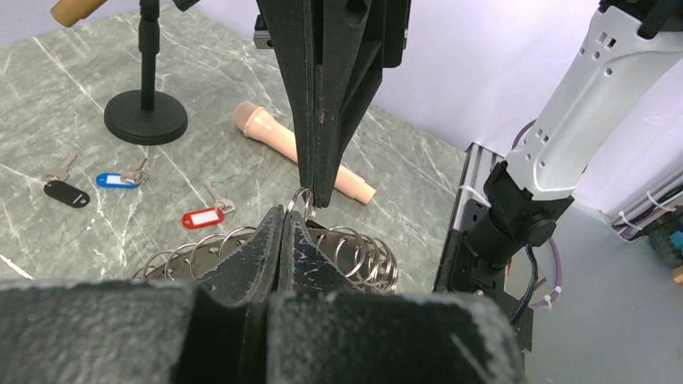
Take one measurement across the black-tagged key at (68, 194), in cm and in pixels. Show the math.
Real span ≈ 5.0 cm
Edge pixels: (46, 184), (87, 203)
Span in the image = √((87 − 46)² + (203 − 184)²) = 45 px
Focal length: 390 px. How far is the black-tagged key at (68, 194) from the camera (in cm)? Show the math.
Depth = focal length × real span / span in the image = 390 × 5.0 / 45 = 43.3 cm
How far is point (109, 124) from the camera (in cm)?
51.0
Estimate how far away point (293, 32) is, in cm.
14.7
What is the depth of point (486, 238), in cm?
50.4
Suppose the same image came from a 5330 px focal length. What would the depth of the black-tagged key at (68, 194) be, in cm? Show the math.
Depth = focal length × real span / span in the image = 5330 × 5.0 / 45 = 592.2 cm
